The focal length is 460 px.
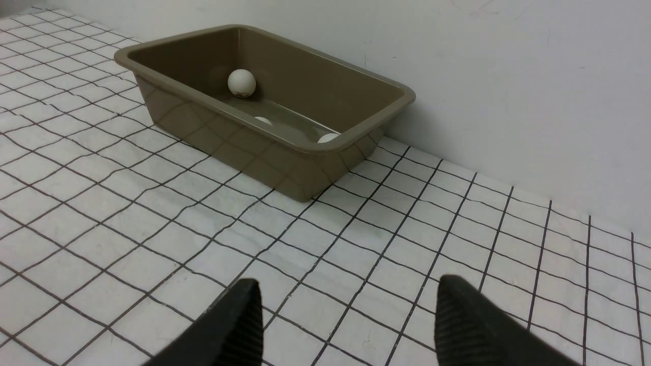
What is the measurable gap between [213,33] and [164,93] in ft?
0.50

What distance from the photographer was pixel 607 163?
53.1 centimetres

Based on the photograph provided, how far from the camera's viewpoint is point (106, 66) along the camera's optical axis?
73.5 centimetres

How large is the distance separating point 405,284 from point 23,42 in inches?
29.95

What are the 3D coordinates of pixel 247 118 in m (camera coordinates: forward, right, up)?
(0.451, -0.085, 0.072)

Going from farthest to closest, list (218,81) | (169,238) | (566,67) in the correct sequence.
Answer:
(218,81), (566,67), (169,238)

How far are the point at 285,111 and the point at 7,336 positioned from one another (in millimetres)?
436

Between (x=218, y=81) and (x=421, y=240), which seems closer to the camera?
(x=421, y=240)

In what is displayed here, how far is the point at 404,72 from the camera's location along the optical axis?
0.60 metres

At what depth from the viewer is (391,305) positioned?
15.71 inches

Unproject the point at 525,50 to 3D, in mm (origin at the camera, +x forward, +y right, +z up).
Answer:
(520, 213, 158)

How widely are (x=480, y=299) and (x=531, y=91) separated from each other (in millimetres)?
497

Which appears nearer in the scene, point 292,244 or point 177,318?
point 177,318

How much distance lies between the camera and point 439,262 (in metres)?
0.46

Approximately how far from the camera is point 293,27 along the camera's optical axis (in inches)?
25.83

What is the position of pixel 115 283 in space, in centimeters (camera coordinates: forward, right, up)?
(38.3, -18.2, -7.6)

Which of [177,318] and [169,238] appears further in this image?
[169,238]

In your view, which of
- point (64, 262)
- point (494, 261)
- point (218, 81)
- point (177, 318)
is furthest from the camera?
point (218, 81)

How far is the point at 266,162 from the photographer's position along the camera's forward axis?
0.49 m

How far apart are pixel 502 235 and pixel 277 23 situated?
1.395 ft

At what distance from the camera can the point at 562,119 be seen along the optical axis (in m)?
0.53

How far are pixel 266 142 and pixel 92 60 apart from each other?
1.499 feet

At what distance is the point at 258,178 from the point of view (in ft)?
1.69
